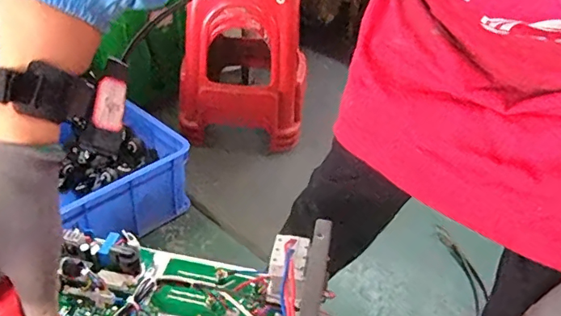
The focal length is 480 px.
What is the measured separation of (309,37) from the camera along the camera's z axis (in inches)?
78.28

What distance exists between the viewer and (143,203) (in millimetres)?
1118

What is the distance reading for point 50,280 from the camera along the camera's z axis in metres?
0.320

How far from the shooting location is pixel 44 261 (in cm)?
31.5

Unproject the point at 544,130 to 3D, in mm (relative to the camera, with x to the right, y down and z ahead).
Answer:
(242, -23, 472)

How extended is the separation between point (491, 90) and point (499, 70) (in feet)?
0.067

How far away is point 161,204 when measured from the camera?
116.8cm

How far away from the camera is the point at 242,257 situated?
118.2cm

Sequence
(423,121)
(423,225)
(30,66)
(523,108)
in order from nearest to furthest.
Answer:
(30,66)
(523,108)
(423,121)
(423,225)

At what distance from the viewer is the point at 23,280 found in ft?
1.005

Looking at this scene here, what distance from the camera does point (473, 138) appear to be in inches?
19.89

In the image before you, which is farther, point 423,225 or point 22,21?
point 423,225

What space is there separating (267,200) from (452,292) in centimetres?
72.7

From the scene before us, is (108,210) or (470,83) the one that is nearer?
(470,83)

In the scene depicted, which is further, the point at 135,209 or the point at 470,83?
the point at 135,209

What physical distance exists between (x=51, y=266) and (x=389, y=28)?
1.427 feet

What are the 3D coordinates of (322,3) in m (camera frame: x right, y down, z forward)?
(0.156, -0.602, 1.991)

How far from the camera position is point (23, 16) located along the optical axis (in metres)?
0.314

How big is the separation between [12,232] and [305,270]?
1.158ft

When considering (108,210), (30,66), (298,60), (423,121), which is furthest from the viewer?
(298,60)

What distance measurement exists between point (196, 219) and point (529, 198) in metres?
0.909

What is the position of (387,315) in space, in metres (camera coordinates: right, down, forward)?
(0.227, 0.341, 1.036)

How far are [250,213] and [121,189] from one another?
611mm
